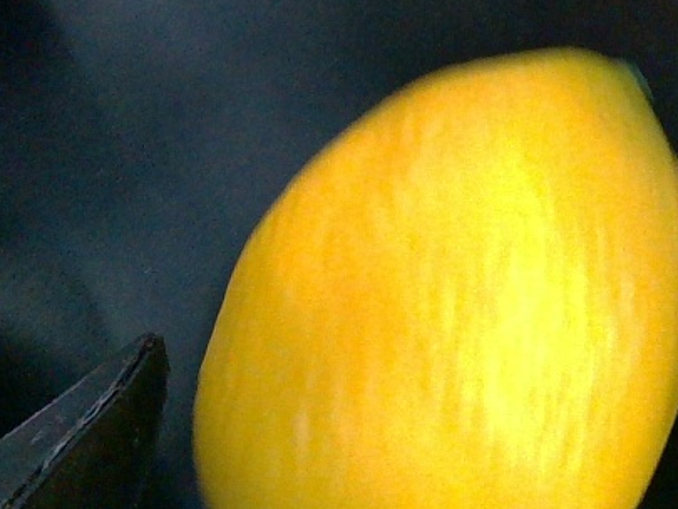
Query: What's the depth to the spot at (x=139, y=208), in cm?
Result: 13.0
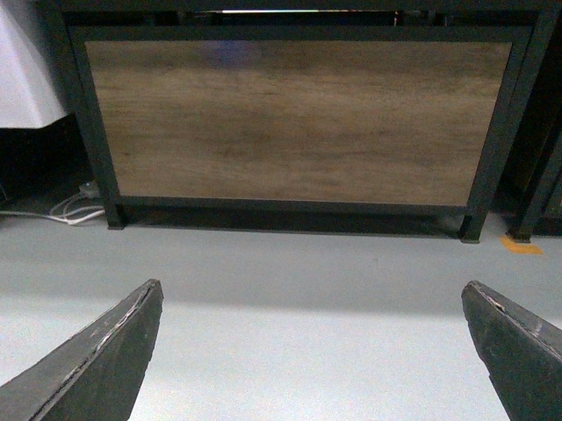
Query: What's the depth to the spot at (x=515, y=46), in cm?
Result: 74.8
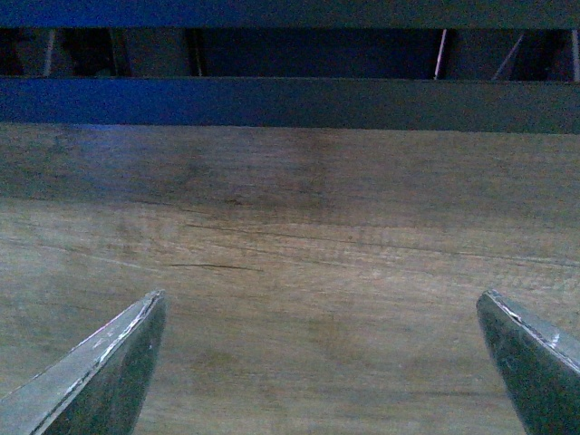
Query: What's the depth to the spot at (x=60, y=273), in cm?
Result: 28.7
